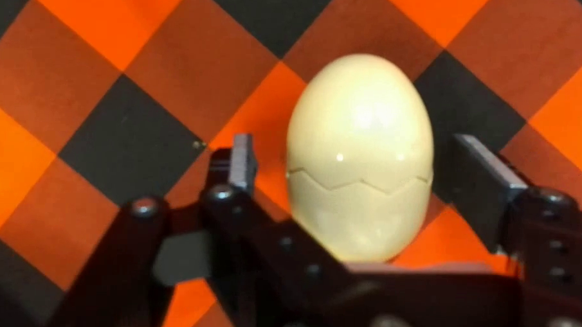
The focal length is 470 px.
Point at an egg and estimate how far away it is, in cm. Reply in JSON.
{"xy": [361, 131], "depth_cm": 12.6}
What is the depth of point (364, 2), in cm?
15.9
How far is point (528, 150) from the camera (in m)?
0.165
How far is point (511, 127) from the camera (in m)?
0.164
